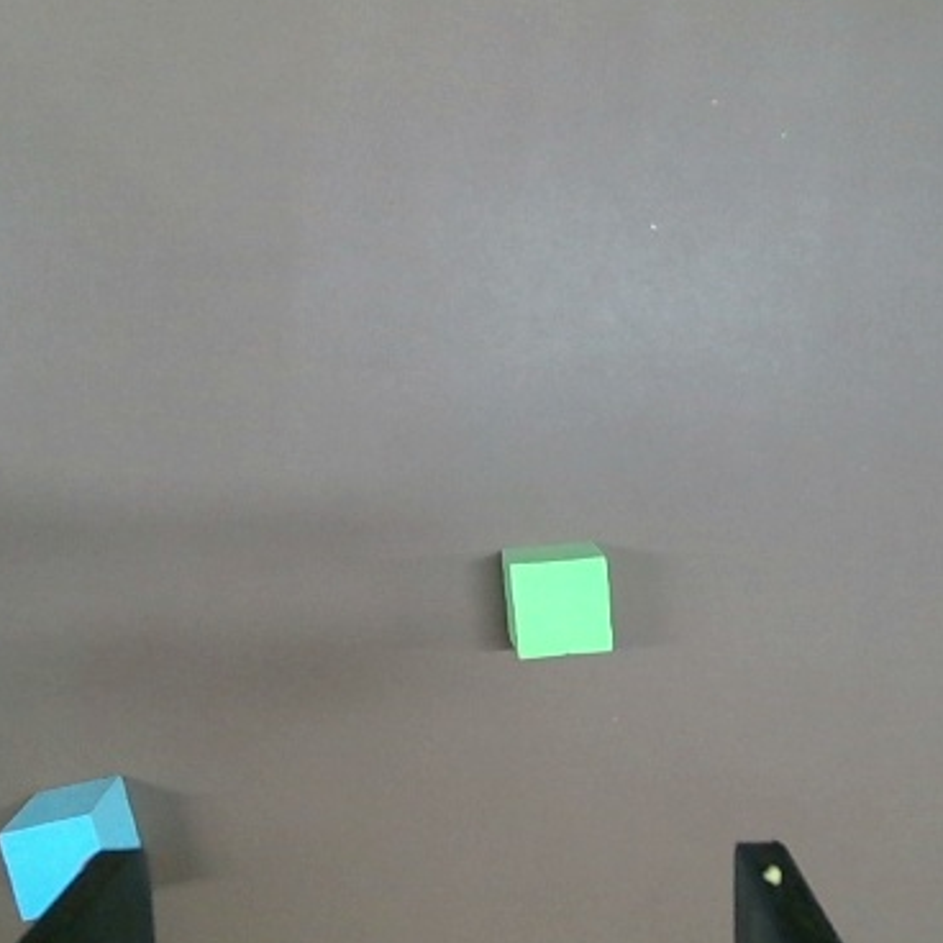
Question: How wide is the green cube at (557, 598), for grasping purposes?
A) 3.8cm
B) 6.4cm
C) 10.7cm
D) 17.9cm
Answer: B)

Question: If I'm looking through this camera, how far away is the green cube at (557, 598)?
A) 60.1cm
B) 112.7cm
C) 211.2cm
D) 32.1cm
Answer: A)

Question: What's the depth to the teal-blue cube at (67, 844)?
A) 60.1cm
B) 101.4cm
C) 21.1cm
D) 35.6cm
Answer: A)

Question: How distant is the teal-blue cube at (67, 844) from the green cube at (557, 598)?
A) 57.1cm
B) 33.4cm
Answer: B)

